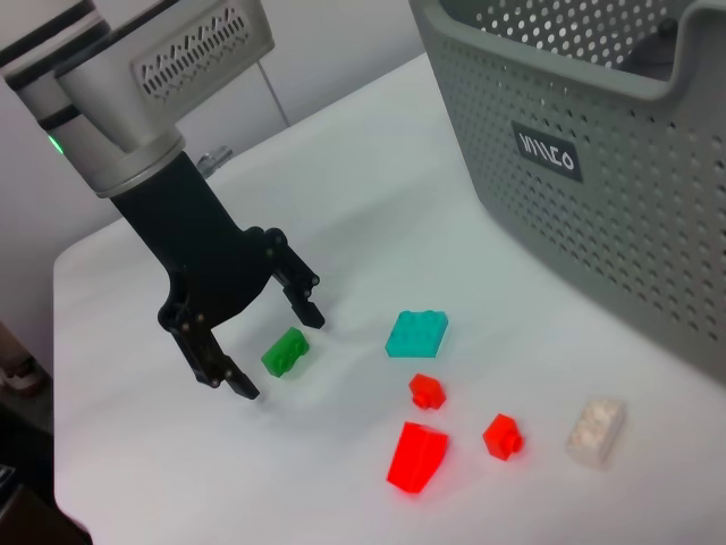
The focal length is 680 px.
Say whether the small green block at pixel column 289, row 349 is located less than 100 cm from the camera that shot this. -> yes
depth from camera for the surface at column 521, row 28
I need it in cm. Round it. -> 50 cm, roughly.
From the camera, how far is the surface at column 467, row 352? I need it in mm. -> Approximately 406 mm.
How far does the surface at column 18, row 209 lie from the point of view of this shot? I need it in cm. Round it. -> Roughly 73 cm.
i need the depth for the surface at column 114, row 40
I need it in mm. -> 284 mm or so.
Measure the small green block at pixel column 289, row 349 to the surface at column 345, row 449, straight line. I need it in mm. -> Best guess: 90 mm.
